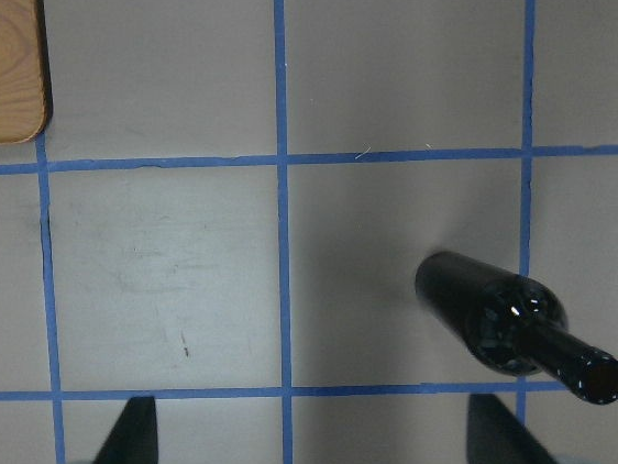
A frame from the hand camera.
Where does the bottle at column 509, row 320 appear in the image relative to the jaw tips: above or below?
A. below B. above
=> B.
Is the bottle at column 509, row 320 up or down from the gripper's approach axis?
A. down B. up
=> A.
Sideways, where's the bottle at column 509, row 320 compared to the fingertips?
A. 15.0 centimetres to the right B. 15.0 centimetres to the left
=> A.
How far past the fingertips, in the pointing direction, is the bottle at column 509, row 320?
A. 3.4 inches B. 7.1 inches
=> B.
